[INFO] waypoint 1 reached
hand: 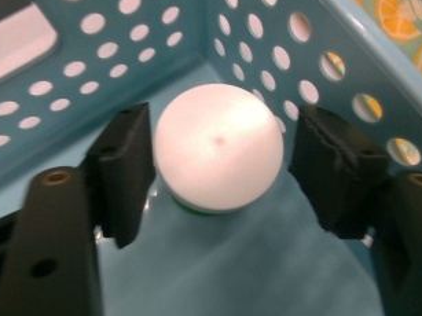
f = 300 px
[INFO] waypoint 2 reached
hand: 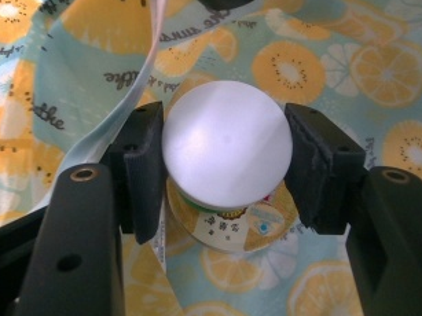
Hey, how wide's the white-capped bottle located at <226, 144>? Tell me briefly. Approximately 0.037 m.
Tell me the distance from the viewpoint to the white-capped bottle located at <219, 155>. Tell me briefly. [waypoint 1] Around 0.089 m.
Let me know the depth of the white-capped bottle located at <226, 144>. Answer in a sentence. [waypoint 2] I'd estimate 0.084 m.
